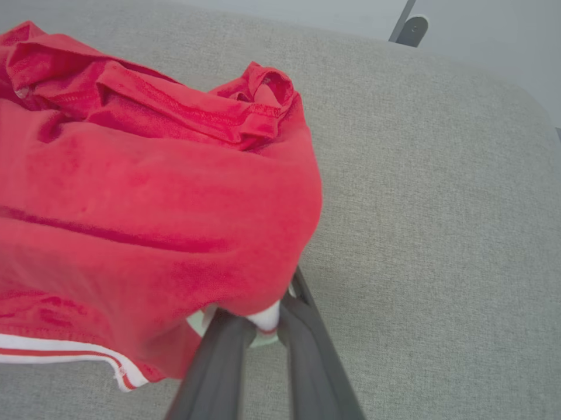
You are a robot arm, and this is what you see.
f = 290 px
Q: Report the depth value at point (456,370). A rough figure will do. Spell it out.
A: twenty-one centimetres
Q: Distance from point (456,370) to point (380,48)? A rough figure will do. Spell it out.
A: thirty-one centimetres
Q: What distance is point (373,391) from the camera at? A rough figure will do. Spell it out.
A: nineteen centimetres
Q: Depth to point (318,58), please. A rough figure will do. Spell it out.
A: twenty-nine centimetres
